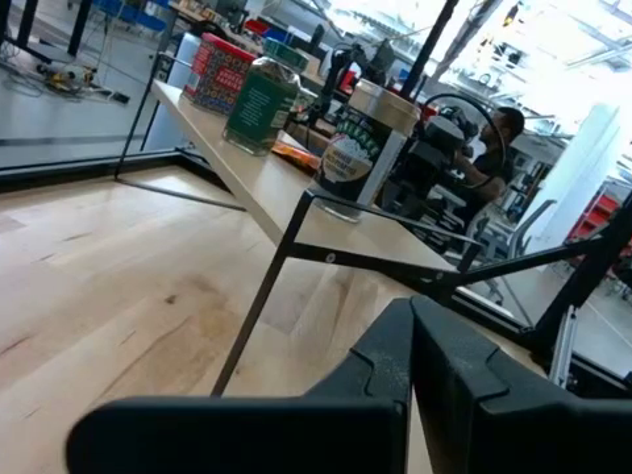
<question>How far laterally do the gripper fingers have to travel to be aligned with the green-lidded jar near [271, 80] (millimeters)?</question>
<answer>left by 105 millimeters</answer>
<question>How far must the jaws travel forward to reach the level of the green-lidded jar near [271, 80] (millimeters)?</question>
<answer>337 millimeters</answer>
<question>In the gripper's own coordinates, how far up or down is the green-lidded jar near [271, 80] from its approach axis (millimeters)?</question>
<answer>up by 60 millimeters</answer>
